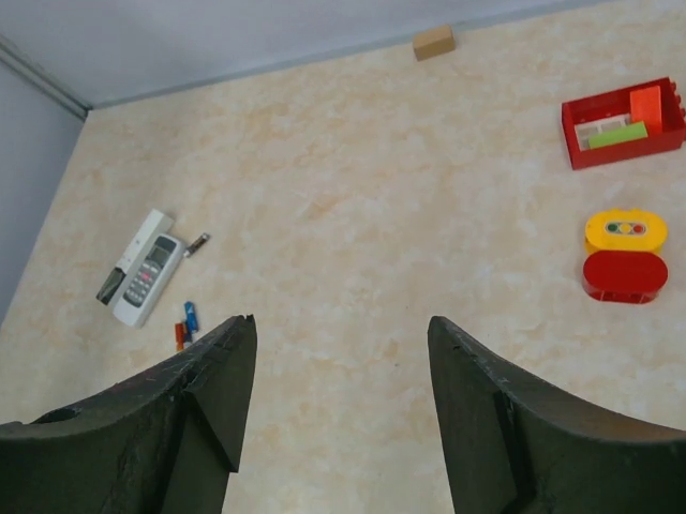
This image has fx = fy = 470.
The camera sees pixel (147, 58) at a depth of 0.794m.
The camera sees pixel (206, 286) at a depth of 0.616m.
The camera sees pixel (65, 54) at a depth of 0.815m.
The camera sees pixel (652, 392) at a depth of 0.375m.
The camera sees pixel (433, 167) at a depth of 0.545m.
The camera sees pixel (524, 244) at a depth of 0.466m.
